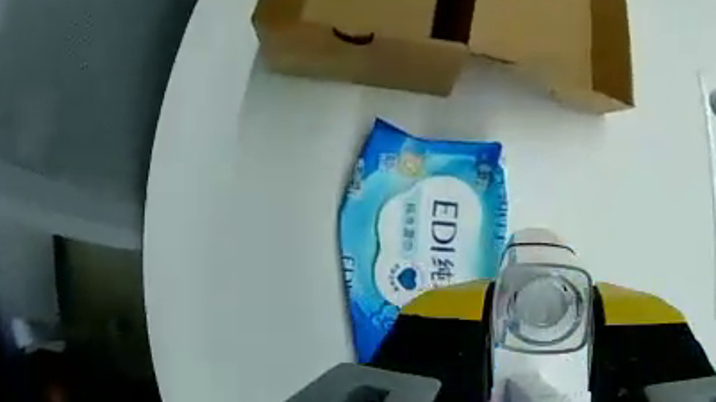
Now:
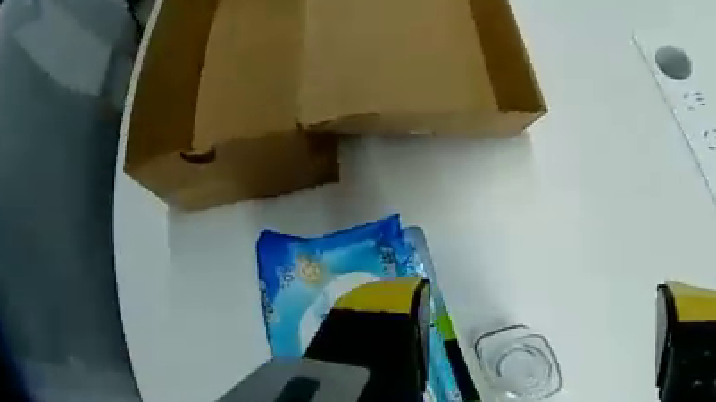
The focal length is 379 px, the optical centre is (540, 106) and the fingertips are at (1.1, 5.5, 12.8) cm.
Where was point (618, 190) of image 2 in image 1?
[653, 186]
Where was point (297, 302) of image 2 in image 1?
[387, 188]
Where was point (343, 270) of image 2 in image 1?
[440, 173]
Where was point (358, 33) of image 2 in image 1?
out of view
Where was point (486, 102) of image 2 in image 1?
[586, 80]
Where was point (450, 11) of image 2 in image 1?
out of view
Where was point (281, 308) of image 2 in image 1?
[369, 188]
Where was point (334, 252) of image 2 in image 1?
[439, 156]
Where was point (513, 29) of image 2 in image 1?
[625, 32]
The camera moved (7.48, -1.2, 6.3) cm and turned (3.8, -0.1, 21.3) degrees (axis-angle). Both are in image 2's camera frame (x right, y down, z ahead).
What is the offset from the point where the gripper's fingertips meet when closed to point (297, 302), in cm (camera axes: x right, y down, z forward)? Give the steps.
Same point in image 1: (387, 188)
Lens distortion: too large to triangulate
Estimated depth: about 17.5 cm
Right of the camera: about -15.0 cm
Down from the camera: about 12.1 cm
Offset = (right, down, depth) - fingertips = (-15.0, 12.1, 17.5) - (1.1, 5.5, 12.8) = (-16.1, 6.6, 4.7) cm
Between the fingers? no
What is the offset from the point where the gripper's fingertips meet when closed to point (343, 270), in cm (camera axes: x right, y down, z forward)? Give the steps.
Same point in image 1: (440, 173)
Lens distortion: too large to triangulate
Estimated depth: about 19.2 cm
Right of the camera: about -11.9 cm
Down from the camera: about 9.9 cm
Offset = (right, down, depth) - fingertips = (-11.9, 9.9, 19.2) - (1.1, 5.5, 12.8) = (-13.0, 4.4, 6.4) cm
Between the fingers? no
